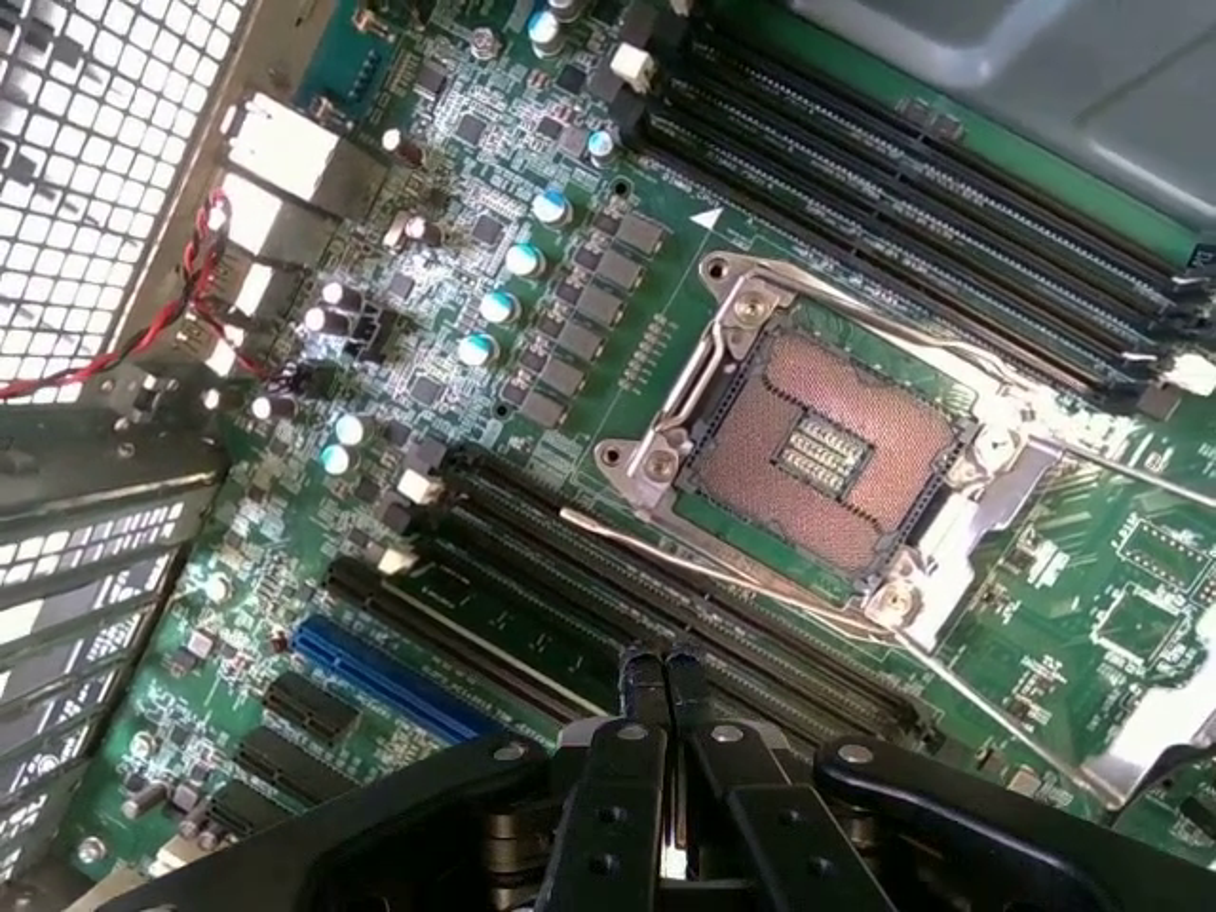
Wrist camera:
Let's figure out how wide the empty processor socket is.
Answer:
The empty processor socket: about 5.8 cm.
How far away does the empty processor socket sit from the point where this was shot?
Answer:
Roughly 19.4 cm.
How much is the distance from the empty processor socket at (819, 447) to the ram at (521, 612)?
Answer:
It's about 9.0 cm.
How far from the camera would you say the ram is?
Answer:
Roughly 20.1 cm.
